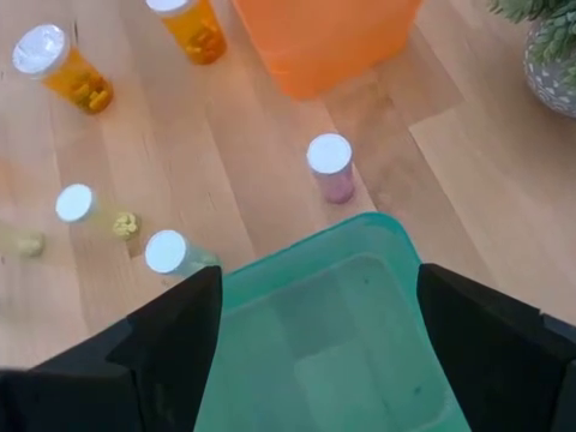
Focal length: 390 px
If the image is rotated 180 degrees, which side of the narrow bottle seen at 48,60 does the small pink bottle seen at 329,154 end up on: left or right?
Left
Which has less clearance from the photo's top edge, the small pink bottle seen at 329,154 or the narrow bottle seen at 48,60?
The narrow bottle
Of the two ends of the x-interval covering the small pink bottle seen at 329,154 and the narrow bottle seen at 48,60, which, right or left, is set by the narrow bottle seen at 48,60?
Left
